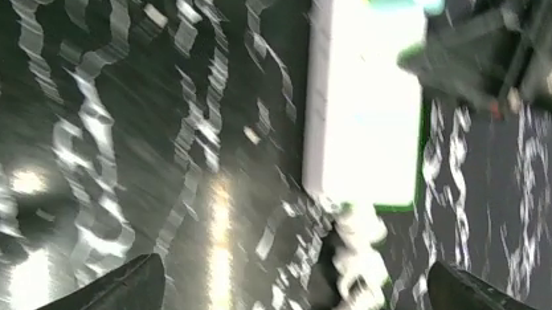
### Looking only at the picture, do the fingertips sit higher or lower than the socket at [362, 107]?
lower

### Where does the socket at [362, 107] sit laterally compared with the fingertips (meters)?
right 0.040

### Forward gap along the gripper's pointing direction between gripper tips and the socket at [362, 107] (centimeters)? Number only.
19.7

